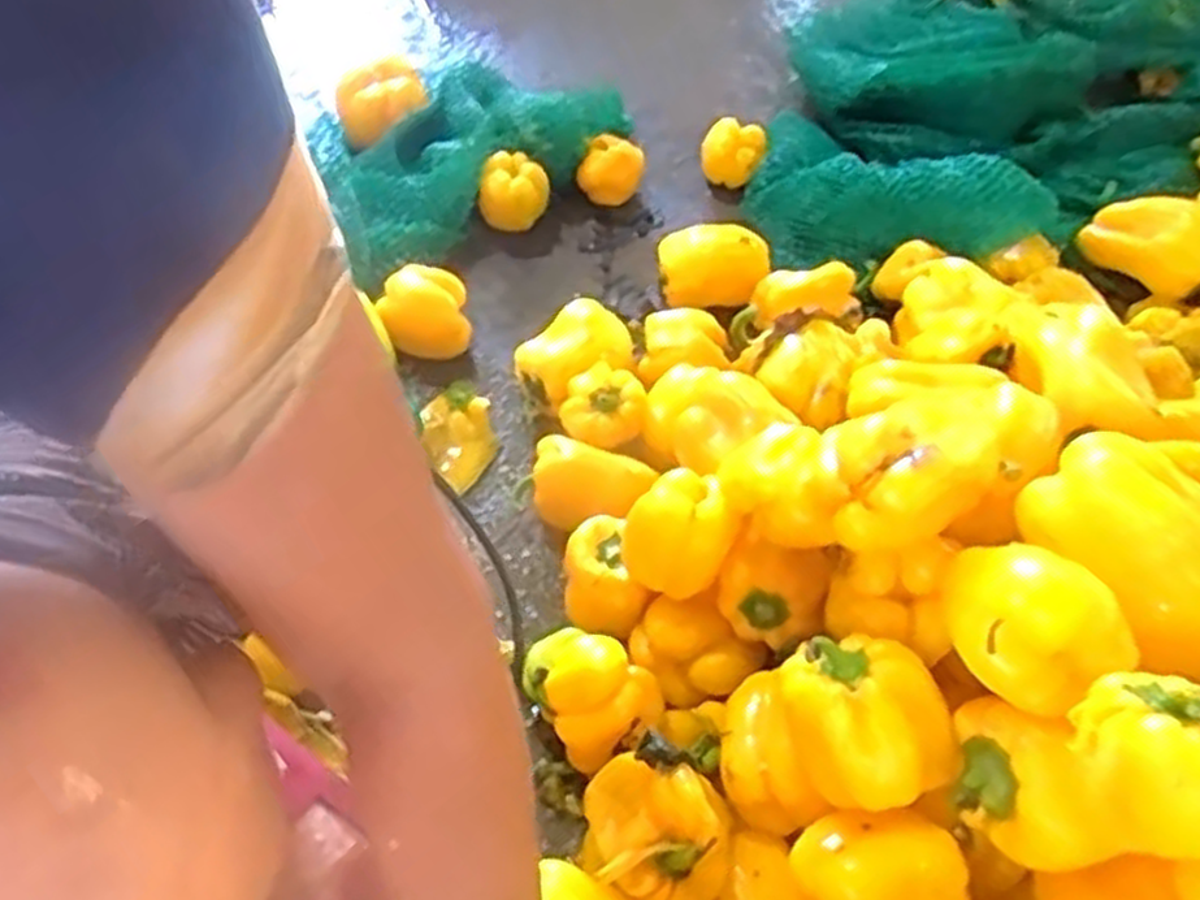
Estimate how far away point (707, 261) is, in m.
0.834
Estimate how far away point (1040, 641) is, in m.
0.446
